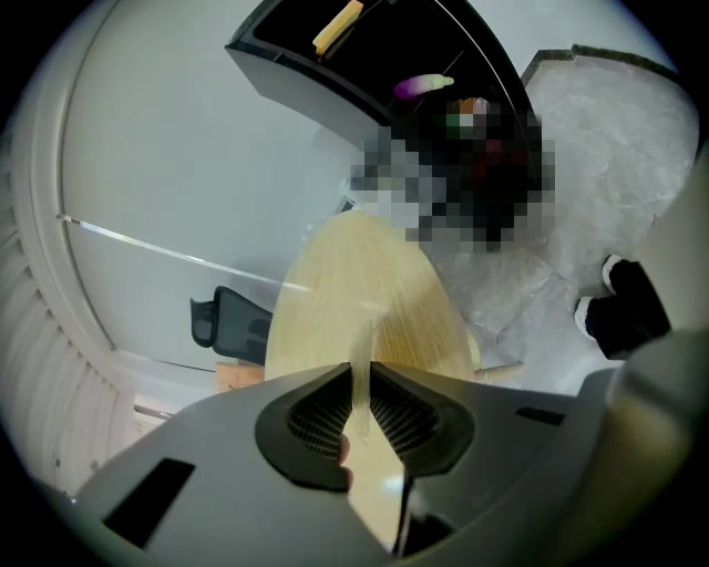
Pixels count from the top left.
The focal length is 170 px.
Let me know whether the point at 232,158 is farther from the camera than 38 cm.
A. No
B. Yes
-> B.
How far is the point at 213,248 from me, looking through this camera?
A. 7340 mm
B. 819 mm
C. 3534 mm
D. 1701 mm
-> B.
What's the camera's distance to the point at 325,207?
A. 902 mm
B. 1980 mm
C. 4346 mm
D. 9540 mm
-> A.
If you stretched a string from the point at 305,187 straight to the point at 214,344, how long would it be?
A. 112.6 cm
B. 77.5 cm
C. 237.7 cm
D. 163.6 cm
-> A.
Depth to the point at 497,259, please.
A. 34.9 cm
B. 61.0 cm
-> B.
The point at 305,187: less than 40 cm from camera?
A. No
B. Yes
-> A.
